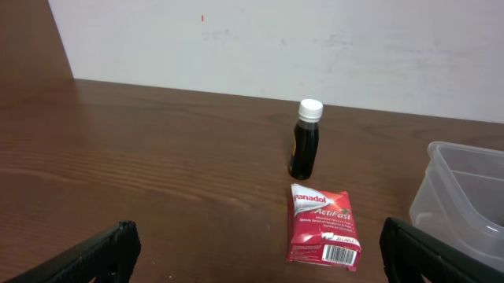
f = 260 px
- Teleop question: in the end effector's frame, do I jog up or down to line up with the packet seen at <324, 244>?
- down
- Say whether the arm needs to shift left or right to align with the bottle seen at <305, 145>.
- right
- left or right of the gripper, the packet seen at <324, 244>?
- right
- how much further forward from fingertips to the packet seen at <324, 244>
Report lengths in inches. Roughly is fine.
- 4 in
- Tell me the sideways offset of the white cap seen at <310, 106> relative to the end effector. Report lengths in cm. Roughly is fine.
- right by 7 cm
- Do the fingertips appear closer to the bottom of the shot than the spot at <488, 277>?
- nope
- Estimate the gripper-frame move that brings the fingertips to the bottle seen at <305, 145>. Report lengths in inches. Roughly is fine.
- right by 3 in, down by 3 in, forward by 9 in
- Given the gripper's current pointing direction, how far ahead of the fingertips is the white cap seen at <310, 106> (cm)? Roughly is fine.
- 24 cm
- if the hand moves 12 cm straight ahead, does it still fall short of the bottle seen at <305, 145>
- yep
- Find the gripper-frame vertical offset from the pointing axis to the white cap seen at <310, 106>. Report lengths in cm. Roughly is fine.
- down by 3 cm
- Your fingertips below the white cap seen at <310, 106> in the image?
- yep
